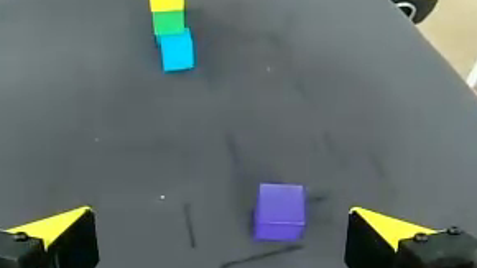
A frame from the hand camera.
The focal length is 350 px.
Ignore everything else; how wide is the purple cube?

about 33 mm

Estimate how far from the lens the purple cube is.

about 208 mm

